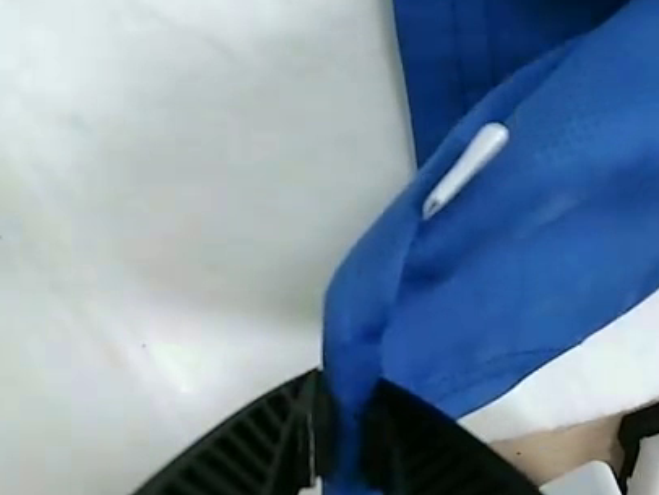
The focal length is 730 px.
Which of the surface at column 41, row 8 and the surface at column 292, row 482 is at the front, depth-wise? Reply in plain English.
The surface at column 292, row 482, it seems.
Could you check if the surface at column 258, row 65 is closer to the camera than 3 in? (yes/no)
no
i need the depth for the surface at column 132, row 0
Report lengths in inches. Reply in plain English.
It's 7.0 in away.
